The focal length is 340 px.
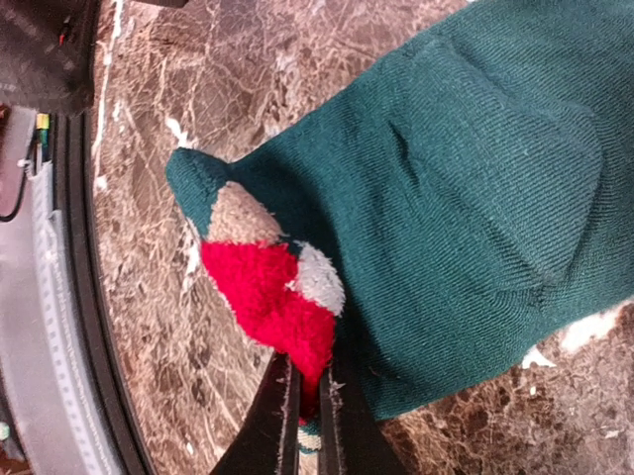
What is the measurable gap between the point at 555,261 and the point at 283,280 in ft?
0.19

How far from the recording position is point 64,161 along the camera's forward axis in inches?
7.96

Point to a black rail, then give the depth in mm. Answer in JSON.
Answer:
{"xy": [87, 297], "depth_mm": 175}

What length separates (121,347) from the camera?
0.502ft

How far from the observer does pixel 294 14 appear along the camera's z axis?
10.2cm

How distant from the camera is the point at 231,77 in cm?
11.6

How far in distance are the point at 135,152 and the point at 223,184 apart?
99mm

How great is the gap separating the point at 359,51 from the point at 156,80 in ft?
0.35

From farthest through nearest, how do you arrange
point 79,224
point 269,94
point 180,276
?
1. point 79,224
2. point 180,276
3. point 269,94

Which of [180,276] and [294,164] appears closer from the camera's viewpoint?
[294,164]

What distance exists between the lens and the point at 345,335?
82mm

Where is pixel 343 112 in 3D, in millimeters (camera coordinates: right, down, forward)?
(9, -32, 82)

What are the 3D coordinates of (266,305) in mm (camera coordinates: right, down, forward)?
(-9, 15, 75)

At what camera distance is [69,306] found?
187 mm

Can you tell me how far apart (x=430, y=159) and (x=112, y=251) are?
0.517 feet

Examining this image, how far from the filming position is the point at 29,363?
0.856ft

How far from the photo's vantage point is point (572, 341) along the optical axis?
0.06m

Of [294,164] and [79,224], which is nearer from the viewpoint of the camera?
[294,164]
